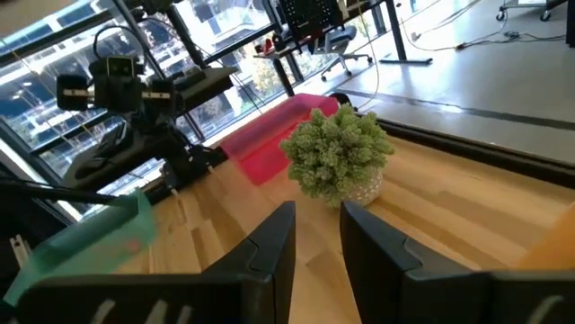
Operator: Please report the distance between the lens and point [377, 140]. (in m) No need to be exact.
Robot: Looks like 0.38 meters.
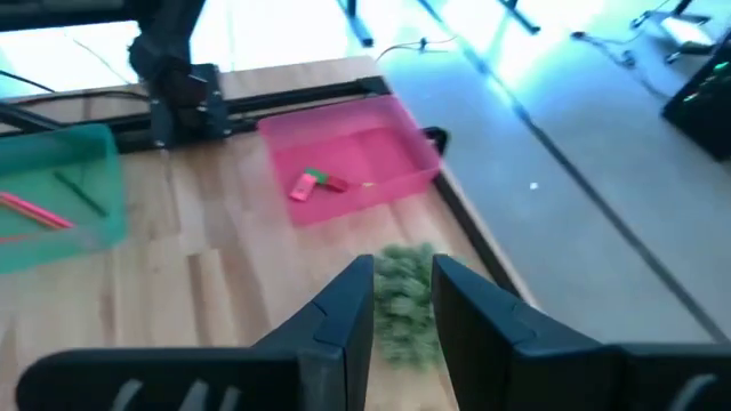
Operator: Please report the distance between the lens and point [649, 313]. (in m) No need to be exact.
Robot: Looks like 1.60 meters.
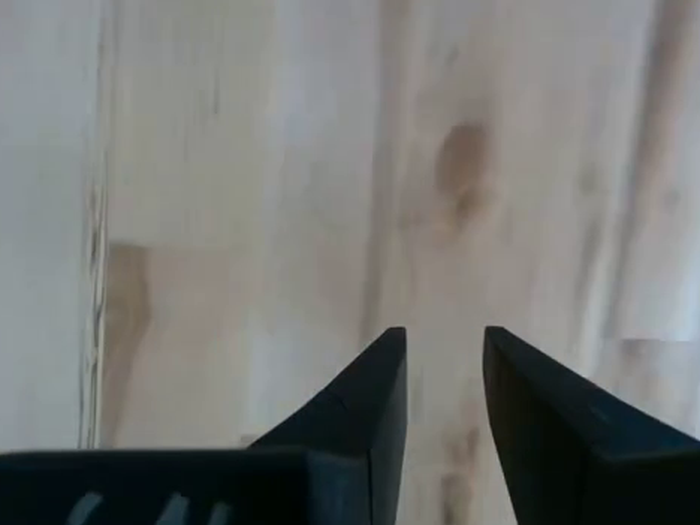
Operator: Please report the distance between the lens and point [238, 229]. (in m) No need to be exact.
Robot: Looks like 0.16 meters.
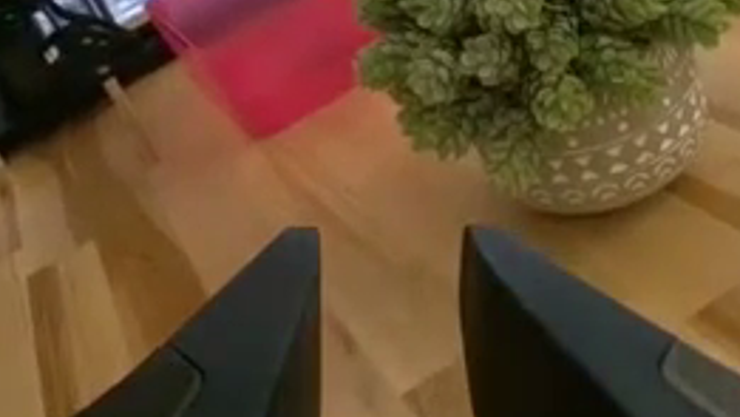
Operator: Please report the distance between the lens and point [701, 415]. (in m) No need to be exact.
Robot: Looks like 0.07 meters.
